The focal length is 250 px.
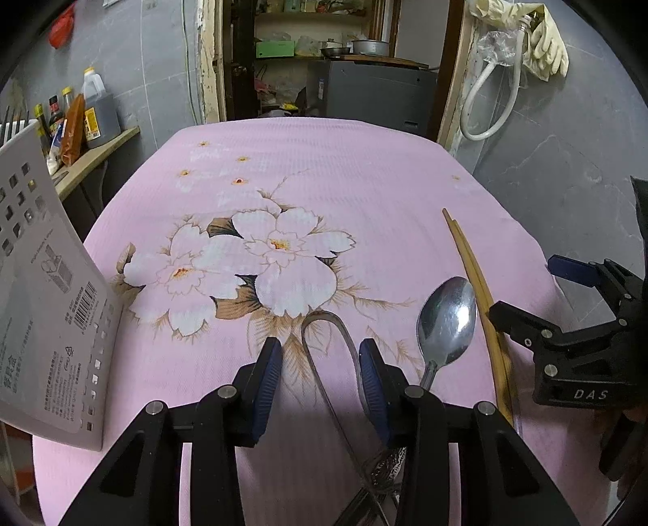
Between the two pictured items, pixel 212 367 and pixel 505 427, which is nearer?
pixel 505 427

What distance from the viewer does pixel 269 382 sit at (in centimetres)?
9.3

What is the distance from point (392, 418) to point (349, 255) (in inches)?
4.76

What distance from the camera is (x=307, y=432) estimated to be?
0.331ft

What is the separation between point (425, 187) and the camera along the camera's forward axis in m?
0.25

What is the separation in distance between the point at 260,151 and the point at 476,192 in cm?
27.4

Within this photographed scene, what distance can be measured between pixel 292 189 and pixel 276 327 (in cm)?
13.7

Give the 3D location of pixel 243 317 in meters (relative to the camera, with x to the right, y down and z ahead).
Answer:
(-0.044, 0.020, 0.136)

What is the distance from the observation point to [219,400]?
6.9 cm

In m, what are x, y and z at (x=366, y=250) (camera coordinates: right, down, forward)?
(0.033, -0.023, 0.175)

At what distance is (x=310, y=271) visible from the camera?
16.0 centimetres

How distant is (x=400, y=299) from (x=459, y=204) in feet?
0.54

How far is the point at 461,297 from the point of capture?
129 mm

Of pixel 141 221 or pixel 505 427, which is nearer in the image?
pixel 505 427

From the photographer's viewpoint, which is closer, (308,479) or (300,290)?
(308,479)

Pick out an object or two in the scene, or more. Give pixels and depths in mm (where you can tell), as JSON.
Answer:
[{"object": "spoon", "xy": [448, 320], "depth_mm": 125}, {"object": "white utensil holder", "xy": [49, 308]}]

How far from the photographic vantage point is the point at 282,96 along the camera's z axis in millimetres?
1423

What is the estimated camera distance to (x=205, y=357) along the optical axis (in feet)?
0.39
